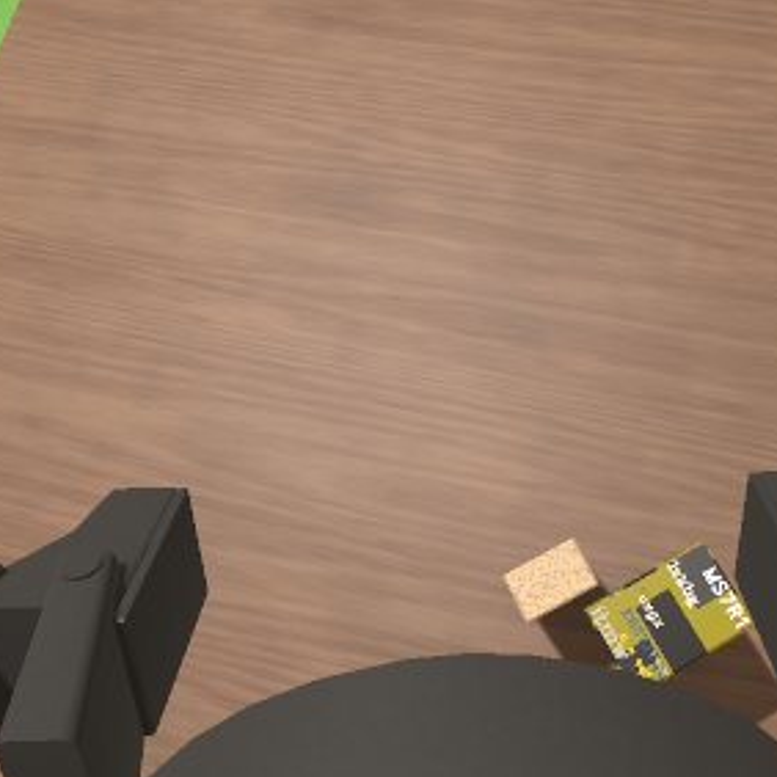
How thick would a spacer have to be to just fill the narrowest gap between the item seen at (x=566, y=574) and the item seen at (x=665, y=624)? ~0.4 centimeters.
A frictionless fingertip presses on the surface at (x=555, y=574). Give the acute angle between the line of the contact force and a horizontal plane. ~90°.
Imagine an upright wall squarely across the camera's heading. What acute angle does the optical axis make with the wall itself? ~19°.
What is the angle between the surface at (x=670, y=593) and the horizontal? ~0°.
